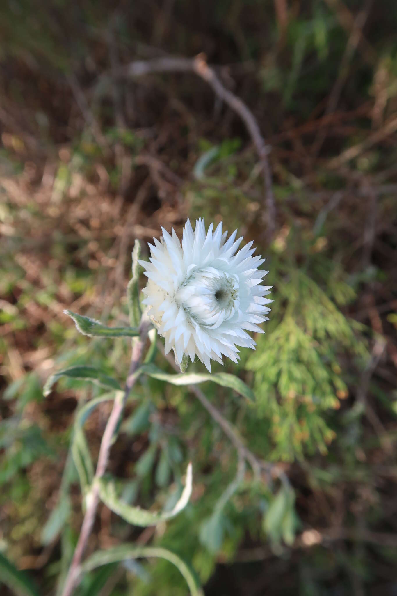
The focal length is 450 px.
depth reading for the narrow green leaf at 200,378: 4.2 in
the spot at 178,280 depth estimate: 3.8 in
measured distance the spot at 181,301 to the narrow green leaf at 200,378: 0.8 in
the spot at 244,323 range from camera: 4.2 in
camera-to-spot at 181,301 distance: 3.9 in
the spot at 160,275 observed depth: 3.8 in
